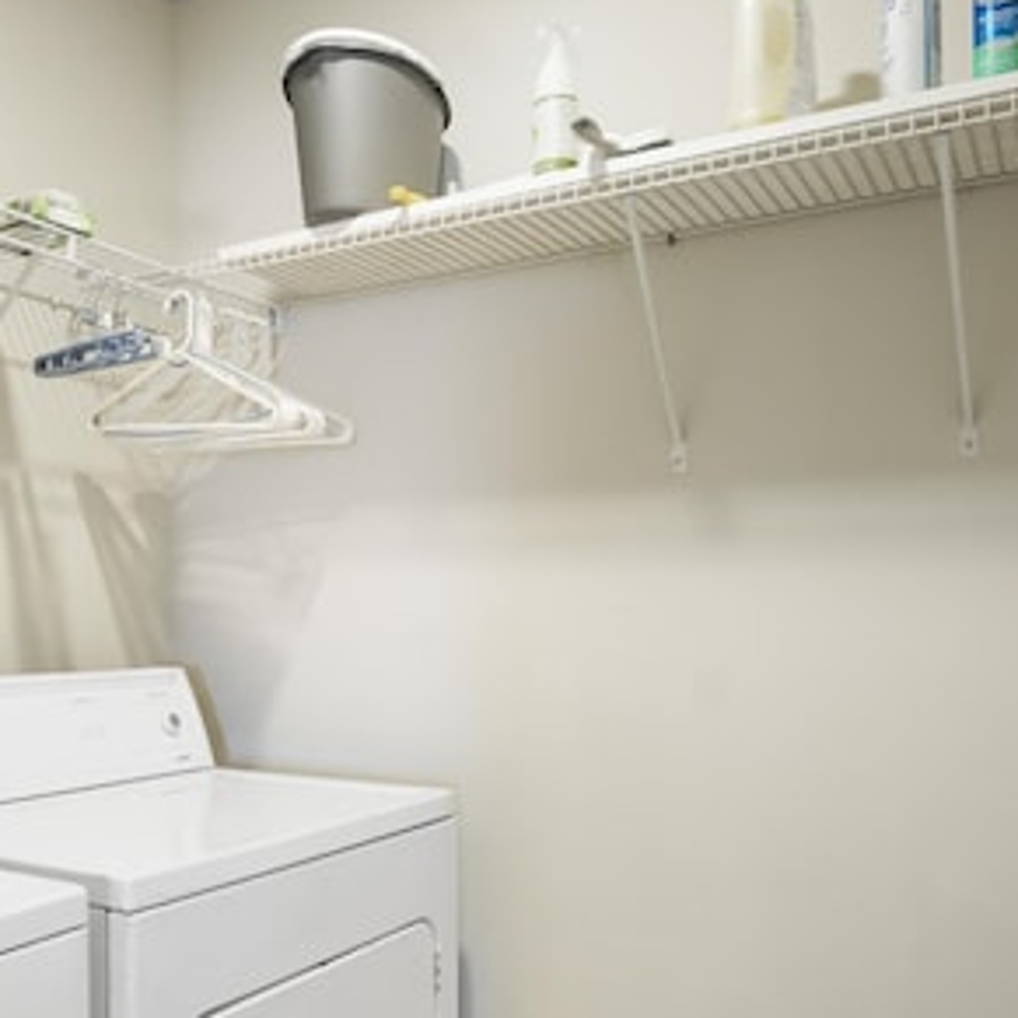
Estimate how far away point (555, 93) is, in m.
1.699
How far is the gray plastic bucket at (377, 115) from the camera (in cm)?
179.8
